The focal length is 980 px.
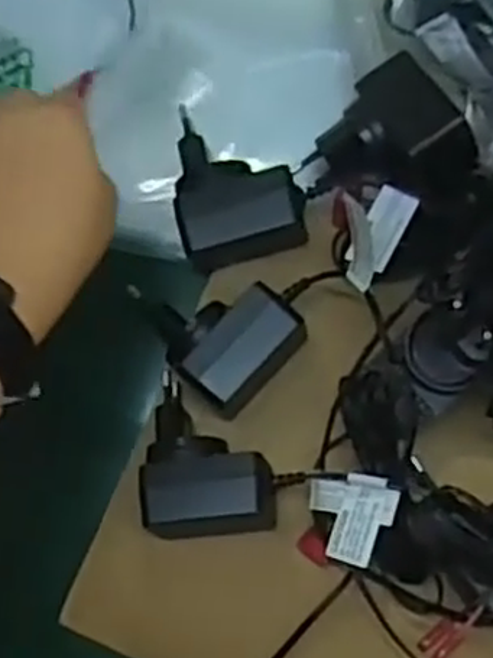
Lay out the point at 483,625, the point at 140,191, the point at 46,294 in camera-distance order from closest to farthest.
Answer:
the point at 46,294
the point at 483,625
the point at 140,191

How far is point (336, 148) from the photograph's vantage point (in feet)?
1.579

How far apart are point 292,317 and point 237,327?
2.6 cm

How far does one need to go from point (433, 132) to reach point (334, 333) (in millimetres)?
104

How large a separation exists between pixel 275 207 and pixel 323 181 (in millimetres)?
40

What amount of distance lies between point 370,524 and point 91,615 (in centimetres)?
14.9

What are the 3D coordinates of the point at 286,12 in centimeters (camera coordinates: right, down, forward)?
(2.0, -16.2, 52.5)

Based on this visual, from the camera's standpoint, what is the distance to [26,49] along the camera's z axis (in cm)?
53.0

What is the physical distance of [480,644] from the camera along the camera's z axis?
0.445 meters

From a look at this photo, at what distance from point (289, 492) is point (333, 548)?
0.171 feet

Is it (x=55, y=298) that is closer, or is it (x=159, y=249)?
(x=55, y=298)

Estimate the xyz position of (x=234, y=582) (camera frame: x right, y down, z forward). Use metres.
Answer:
(-0.005, 0.124, 0.470)

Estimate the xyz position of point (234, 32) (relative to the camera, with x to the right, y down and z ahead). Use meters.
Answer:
(-0.007, -0.151, 0.522)

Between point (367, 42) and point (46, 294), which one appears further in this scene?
point (367, 42)

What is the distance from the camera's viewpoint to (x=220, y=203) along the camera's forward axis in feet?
1.562

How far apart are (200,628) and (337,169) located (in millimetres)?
235

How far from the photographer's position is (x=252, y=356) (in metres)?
0.452

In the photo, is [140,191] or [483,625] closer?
[483,625]

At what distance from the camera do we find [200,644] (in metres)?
0.466

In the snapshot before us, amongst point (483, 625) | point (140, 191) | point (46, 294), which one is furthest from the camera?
point (140, 191)

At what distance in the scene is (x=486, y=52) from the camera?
1.610 feet

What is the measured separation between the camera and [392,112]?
0.472 m

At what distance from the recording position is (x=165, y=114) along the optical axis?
504mm
